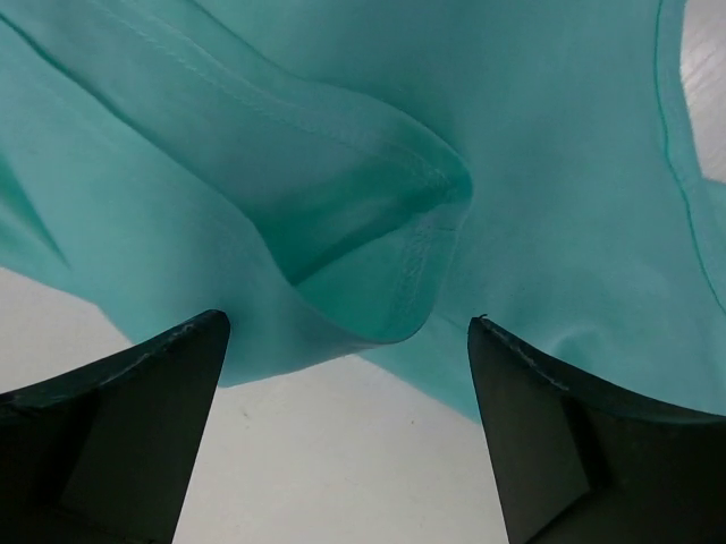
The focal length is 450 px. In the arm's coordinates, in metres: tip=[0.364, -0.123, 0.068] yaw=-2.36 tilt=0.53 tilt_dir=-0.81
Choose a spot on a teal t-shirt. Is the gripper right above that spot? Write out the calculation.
Teal t-shirt: pixel (340, 170)
Where the gripper would land: (346, 303)
Error right in the image ≈ -0.002 m
Error up in the image ≈ 0.047 m
Image right, in the arm's axes = (cos(yaw), sin(yaw)) = (cos(-2.36), sin(-2.36)) = (-0.710, -0.704)
Image up, in the arm's axes = (-sin(yaw), cos(yaw)) = (0.704, -0.710)
Move = error right × image right + error up × image up = -0.002 × (-0.710, -0.704) + 0.047 × (0.704, -0.710) = (0.035, -0.032) m
Target = tip + move = (0.364, -0.123) + (0.035, -0.032) = (0.399, -0.155) m
Length of the move = √(0.035² + (-0.032)²) = 0.047 m
Lined up (within 0.02 m)? 0.047 ≥ 0.02, so no
